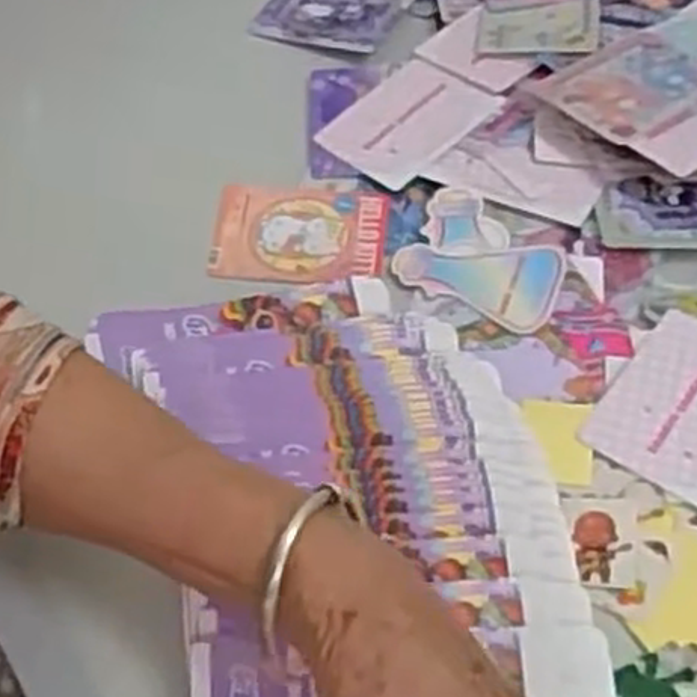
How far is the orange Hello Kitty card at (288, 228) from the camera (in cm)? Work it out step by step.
Opposite edges: (213, 234), (387, 233)
Real size ≈ 9.0 cm
Size in pixels = √((387 - 213)² + (234 - 233)²) = 174 px
Focal length ≈ 1090 px
Distance = focal length · real size / size in pixels = 1090 · 9.0 / 174 = 56.4 cm
